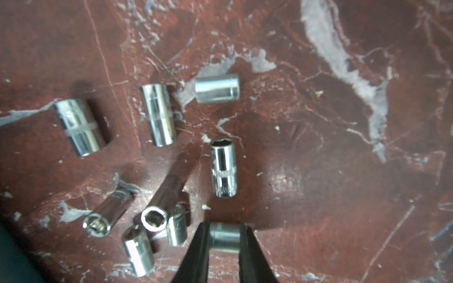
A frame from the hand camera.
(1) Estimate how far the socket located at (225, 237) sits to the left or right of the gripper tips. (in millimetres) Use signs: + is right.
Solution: 1
